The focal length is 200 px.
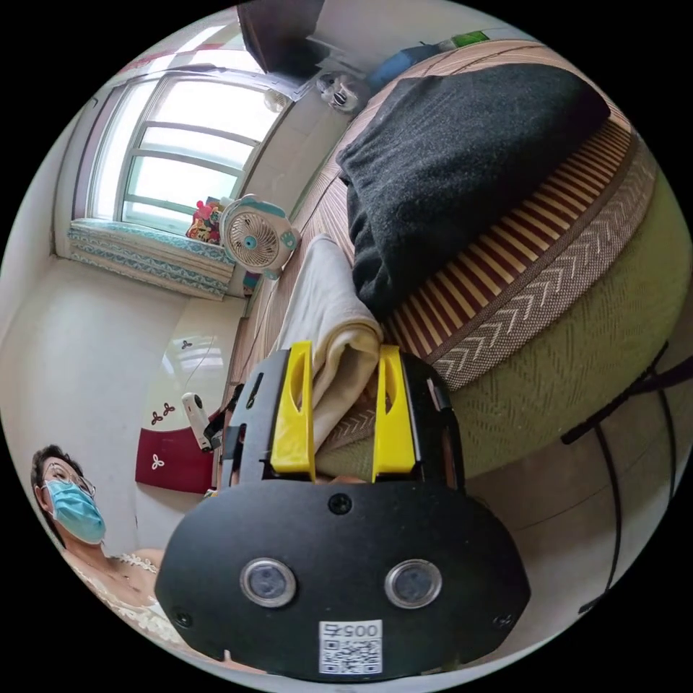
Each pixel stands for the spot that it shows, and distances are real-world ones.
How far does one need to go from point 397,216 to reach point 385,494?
0.465 ft

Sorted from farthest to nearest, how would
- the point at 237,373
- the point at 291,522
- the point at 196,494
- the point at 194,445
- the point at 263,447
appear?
the point at 237,373
the point at 194,445
the point at 196,494
the point at 263,447
the point at 291,522

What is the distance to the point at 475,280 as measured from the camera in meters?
0.110

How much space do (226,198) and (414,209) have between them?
6.045 feet

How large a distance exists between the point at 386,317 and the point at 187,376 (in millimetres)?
1511

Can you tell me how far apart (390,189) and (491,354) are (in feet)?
0.442

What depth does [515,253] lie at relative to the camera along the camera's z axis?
0.087m

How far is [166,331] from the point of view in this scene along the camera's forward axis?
125.3 cm

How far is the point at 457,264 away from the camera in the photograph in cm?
12.3

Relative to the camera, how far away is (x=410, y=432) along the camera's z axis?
0.230 ft

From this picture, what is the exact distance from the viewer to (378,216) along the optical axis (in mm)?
126

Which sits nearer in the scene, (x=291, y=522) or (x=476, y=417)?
(x=291, y=522)

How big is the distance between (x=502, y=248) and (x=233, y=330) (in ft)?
5.949

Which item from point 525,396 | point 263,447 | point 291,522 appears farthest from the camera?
point 525,396

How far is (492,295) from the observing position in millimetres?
99

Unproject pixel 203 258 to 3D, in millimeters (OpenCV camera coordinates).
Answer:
(-1202, -756, 1336)

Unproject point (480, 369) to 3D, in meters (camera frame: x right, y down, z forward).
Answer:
(0.075, 0.011, 0.101)

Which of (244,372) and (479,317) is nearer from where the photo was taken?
(479,317)

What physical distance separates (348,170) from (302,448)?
32.0 cm

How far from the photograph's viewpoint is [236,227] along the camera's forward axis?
1.892ft

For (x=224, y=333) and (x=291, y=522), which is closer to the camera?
(x=291, y=522)

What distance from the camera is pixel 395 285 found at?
5.01 inches

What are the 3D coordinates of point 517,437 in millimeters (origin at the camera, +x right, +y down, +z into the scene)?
(120, 62, 105)
